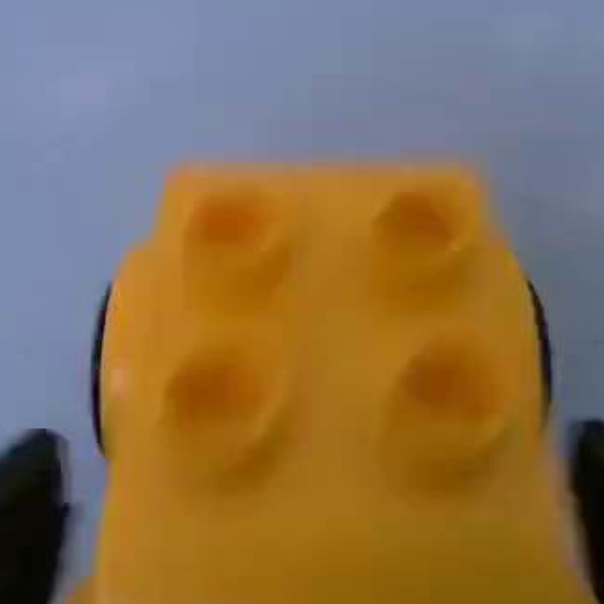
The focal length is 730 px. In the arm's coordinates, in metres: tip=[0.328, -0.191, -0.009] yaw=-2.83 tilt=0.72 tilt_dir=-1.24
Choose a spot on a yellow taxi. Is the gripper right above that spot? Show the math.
Yellow taxi: at (316, 361)
Where the gripper would land: (319, 466)
Offset right in the picture ≈ 0.000 m
Offset up in the picture ≈ 0.013 m
Picture right, in the arm's axes = (cos(yaw), sin(yaw)) = (cos(-2.83), sin(-2.83)) = (-0.952, -0.307)
Picture up, in the arm's axes = (-sin(yaw), cos(yaw)) = (0.307, -0.952)
Move = offset right × picture right + offset up × picture up = 0.000 × (-0.952, -0.307) + 0.013 × (0.307, -0.952) = (0.004, -0.012) m
Goal = tip + move = (0.328, -0.191) + (0.004, -0.012) = (0.332, -0.203) m
Distance to move = √(0.004² + (-0.012)²) = 0.013 m
Lined up (within 0.02 m)? 0.013 < 0.02, so yes
